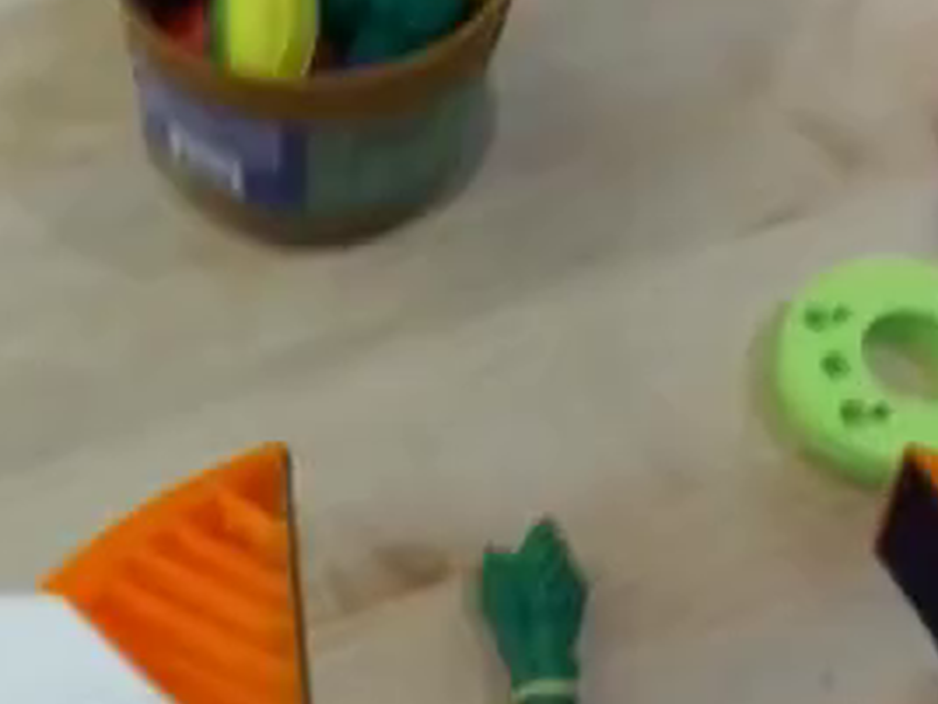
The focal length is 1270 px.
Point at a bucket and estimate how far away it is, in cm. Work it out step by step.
Position in the image: (320, 159)
Opposite edges: (127, 31), (498, 31)
Span in the image = 498 − 127 = 371 px
Real span ≈ 12.2 cm
Distance from the camera = focal length × real span / span in the image = 1270 × 12.2 / 371 = 41.8 cm
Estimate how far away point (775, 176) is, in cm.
50.0
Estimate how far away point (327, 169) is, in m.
0.44
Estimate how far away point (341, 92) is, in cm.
40.6
